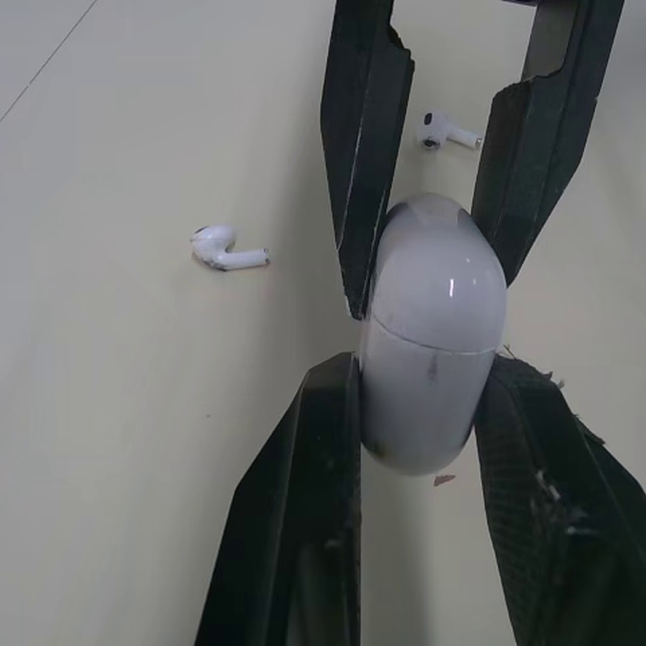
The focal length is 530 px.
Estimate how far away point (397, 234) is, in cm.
8.4
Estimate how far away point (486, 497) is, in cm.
7.9
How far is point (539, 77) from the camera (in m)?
0.090
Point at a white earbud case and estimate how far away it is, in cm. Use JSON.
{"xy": [431, 338], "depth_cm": 7.3}
